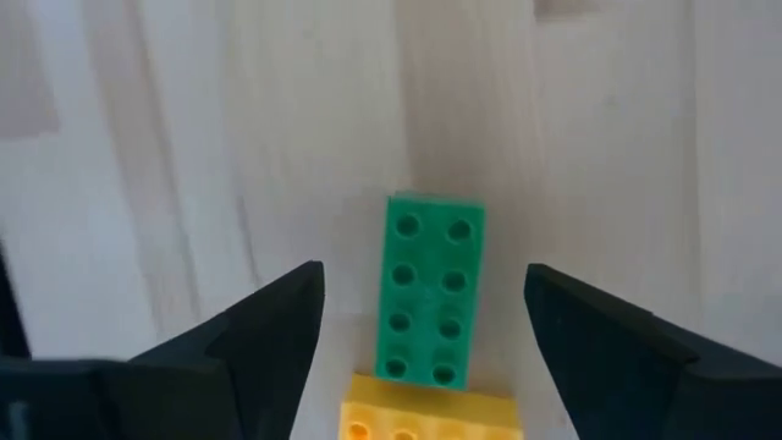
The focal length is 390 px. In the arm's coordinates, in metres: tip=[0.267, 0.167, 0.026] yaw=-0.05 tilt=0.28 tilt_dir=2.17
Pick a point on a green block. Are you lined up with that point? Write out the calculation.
Green block: at (428, 287)
Going straight down, the gripper lands at: (431, 268)
Error right in the image ≈ -0.002 m
Error up in the image ≈ -0.006 m
Image right, in the arm's axes = (cos(yaw), sin(yaw)) = (cos(-0.05), sin(-0.05)) = (0.999, -0.050)
Image up, in the arm's axes = (-sin(yaw), cos(yaw)) = (0.050, 0.999)
Move = error right * image right + error up * image up = -0.002 * (0.999, -0.050) + (-0.006) * (0.050, 0.999) = (-0.002, -0.006) m
Goal = tip + move = (0.267, 0.167) + (-0.002, -0.006) = (0.265, 0.161) m
Length of the move = sqrt((-0.002)^2 + (-0.006)^2) = 0.006 m
Lined up (within 0.02 m)? 0.006 < 0.02, so yes
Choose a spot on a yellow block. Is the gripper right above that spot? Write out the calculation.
Yellow block: at (428, 410)
Going straight down, the gripper lands at: (431, 268)
Error right in the image ≈ -0.001 m
Error up in the image ≈ -0.052 m
Image right, in the arm's axes = (cos(yaw), sin(yaw)) = (cos(-0.05), sin(-0.05)) = (0.999, -0.050)
Image up, in the arm's axes = (-sin(yaw), cos(yaw)) = (0.050, 0.999)
Move = error right * image right + error up * image up = -0.001 * (0.999, -0.050) + (-0.052) * (0.050, 0.999) = (-0.004, -0.052) m
Goal = tip + move = (0.267, 0.167) + (-0.004, -0.052) = (0.263, 0.115) m
Length of the move = sqrt((-0.004)^2 + (-0.052)^2) = 0.052 m
Lined up (within 0.02 m)? 0.052 >= 0.02, so no
